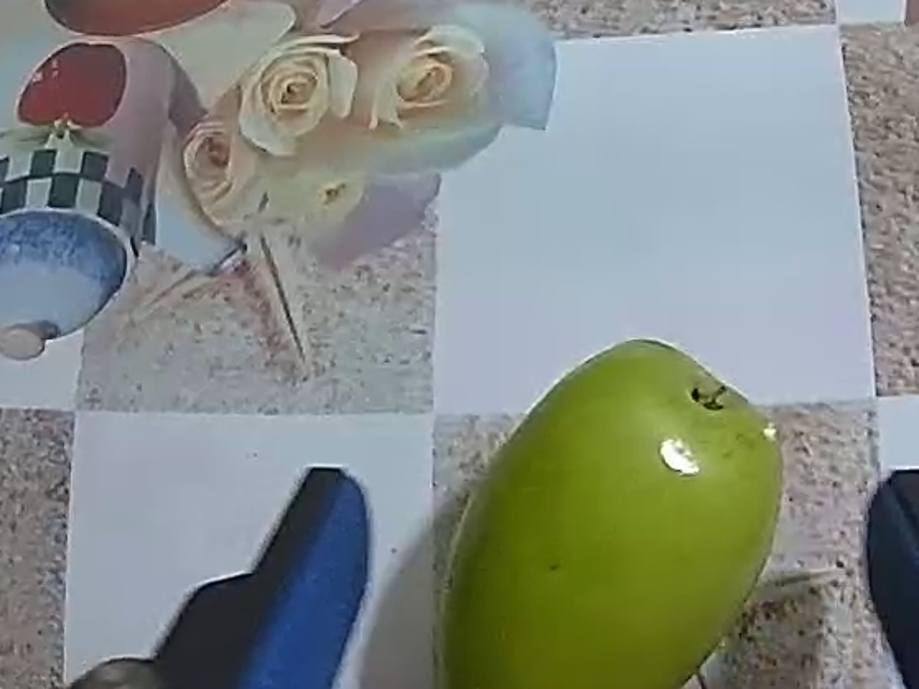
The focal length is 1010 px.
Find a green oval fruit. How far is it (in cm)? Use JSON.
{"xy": [616, 528], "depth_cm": 11.0}
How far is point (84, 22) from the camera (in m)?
0.183
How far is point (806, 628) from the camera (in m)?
0.134
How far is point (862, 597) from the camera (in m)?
0.135
